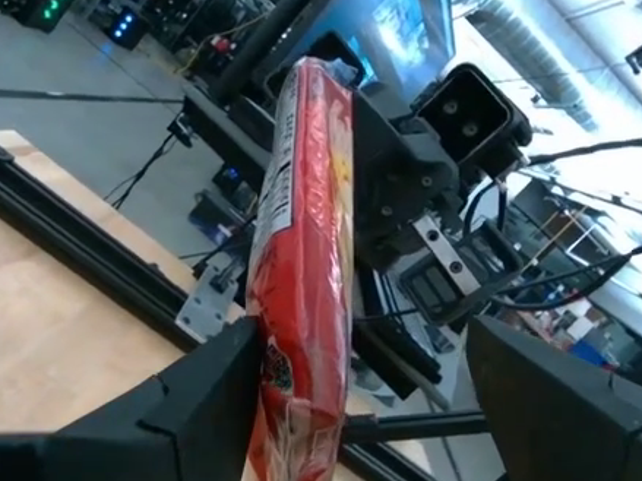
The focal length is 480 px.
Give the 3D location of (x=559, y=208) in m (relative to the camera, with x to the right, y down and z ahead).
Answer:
(2.240, -0.300, 4.447)

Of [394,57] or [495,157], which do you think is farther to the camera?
[394,57]

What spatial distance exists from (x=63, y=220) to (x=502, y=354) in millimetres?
504

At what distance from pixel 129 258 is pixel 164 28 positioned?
5179mm

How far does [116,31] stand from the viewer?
4.884m

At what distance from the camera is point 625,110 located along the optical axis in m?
3.896

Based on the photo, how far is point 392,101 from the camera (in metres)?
0.253

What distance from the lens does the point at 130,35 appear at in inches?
194.01

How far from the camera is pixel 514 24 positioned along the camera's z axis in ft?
12.905

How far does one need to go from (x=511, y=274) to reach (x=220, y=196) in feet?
10.405

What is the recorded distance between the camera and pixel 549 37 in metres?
3.896

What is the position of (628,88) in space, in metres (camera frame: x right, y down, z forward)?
(2.478, -1.226, 3.816)

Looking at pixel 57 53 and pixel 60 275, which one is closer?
pixel 60 275

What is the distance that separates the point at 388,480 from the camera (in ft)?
1.759

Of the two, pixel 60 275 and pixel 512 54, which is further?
pixel 512 54

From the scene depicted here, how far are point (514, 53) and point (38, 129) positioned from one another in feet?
11.838

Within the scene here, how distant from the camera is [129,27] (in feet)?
16.094

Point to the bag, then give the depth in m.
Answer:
[304,259], 0.105 m
